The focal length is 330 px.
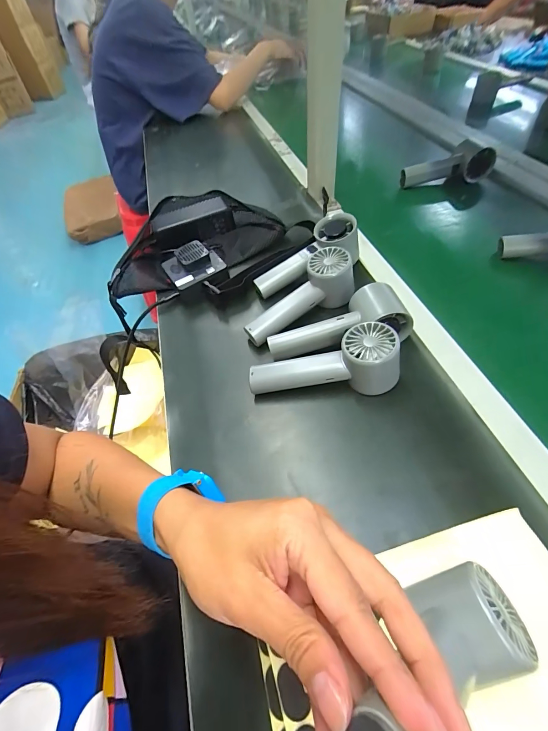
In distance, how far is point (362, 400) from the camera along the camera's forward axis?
1.166 feet

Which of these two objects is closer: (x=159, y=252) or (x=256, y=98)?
(x=159, y=252)

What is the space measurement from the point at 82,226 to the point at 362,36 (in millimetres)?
1765

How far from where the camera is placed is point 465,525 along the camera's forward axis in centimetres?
26.6

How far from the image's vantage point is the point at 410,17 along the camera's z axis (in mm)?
1340

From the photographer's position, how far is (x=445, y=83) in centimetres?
106.2

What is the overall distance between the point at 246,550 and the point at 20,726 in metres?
0.125

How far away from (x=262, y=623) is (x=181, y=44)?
1.266 meters

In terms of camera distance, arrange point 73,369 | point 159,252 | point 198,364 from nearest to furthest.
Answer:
point 198,364
point 159,252
point 73,369

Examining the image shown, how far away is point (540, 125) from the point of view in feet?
2.601

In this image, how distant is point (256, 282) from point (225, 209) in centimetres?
16.7

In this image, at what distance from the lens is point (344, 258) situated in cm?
40.6

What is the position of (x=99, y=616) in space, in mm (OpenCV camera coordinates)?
(-95, 137, 182)

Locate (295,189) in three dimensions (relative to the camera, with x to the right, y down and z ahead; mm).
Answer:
(40, -336, 639)

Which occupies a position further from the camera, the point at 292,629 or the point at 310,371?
the point at 310,371

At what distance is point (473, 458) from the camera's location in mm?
295

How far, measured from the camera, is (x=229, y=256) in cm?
54.1

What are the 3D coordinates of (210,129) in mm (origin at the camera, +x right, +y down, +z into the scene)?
(-182, -676, 955)

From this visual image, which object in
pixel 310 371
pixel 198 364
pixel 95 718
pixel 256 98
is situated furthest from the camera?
pixel 256 98

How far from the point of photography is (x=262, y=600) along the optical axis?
0.142 metres

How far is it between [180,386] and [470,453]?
0.307 meters

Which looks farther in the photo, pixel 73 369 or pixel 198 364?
pixel 73 369
